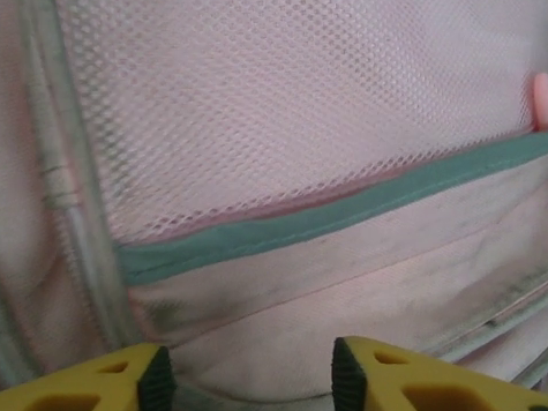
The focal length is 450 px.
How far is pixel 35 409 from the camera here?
0.067 metres

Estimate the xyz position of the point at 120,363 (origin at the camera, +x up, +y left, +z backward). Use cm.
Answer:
(-2.8, 2.8, -8.0)

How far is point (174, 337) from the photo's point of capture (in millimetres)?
108

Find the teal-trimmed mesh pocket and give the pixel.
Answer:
(283,72)

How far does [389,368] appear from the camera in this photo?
77 millimetres

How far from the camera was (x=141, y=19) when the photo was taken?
89 millimetres

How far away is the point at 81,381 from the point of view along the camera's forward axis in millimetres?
72

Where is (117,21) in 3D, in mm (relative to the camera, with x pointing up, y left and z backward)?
(37, 31, -87)

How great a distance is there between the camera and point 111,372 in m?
0.077

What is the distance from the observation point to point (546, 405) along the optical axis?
0.217 feet

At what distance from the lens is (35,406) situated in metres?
0.067
